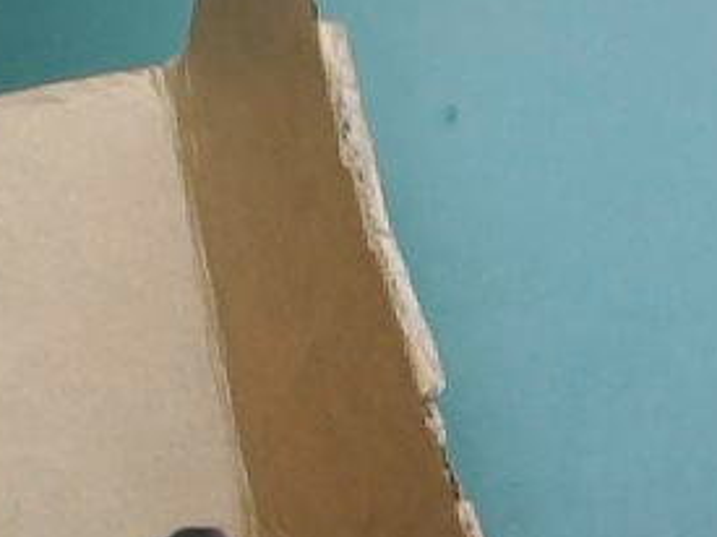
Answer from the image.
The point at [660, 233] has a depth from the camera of 281 millimeters.
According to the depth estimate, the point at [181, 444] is 272 millimeters from the camera.
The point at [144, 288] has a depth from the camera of 288 millimeters.
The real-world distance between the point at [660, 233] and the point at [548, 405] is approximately 48 millimeters.
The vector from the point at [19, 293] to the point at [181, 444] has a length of 51 millimeters.
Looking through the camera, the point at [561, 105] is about 297 millimeters away.
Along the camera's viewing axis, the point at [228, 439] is 271 millimeters out.
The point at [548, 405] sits 268 millimeters from the camera.
